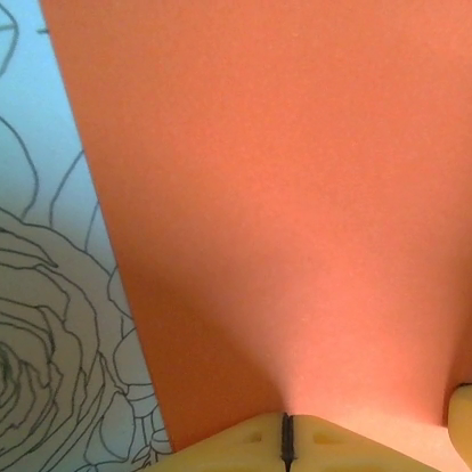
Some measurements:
The gap between the jaw tips and the orange sheet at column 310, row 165 is about 6 cm.
